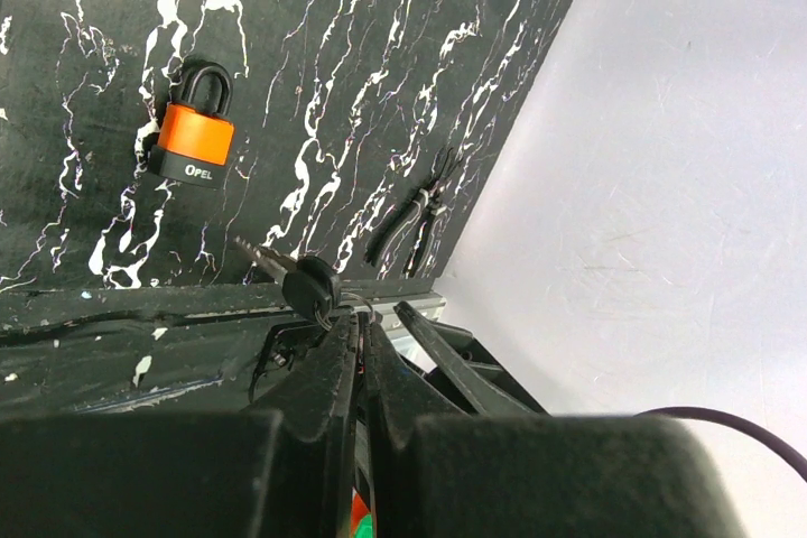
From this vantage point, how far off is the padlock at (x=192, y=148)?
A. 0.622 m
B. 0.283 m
B. 0.283 m
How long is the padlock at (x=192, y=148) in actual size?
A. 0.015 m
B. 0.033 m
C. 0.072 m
C. 0.072 m
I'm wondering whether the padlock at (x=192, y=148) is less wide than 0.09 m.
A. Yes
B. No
A. Yes
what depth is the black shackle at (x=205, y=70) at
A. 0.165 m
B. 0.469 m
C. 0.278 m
C. 0.278 m
